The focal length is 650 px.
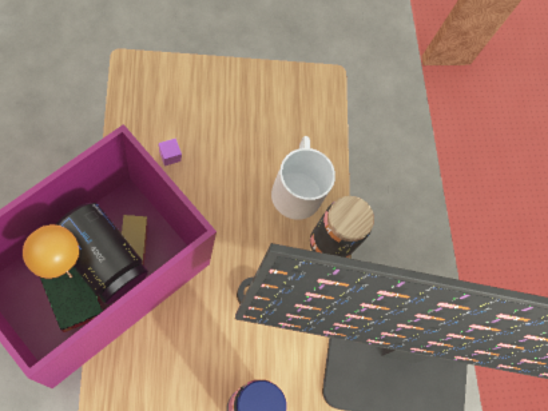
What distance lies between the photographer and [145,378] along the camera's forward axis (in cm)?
94.6

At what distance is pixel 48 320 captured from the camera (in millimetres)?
951

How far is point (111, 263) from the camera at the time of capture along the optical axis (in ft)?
2.86

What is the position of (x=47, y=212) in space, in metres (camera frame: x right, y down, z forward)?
(-0.326, 0.010, 0.922)

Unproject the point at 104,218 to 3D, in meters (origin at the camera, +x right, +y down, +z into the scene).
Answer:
(-0.237, 0.018, 0.904)

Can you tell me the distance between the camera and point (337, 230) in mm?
933

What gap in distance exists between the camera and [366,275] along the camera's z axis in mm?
582

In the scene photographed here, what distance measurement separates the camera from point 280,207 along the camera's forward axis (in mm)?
1054

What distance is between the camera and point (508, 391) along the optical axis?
1.98 metres

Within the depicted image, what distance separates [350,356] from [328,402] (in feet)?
0.26

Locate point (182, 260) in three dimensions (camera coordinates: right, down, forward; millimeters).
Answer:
(-121, 74, 857)

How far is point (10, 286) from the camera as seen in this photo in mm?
960

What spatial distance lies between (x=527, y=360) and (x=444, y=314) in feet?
0.72

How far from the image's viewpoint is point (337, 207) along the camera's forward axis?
945mm

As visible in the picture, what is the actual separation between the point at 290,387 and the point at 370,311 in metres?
0.33
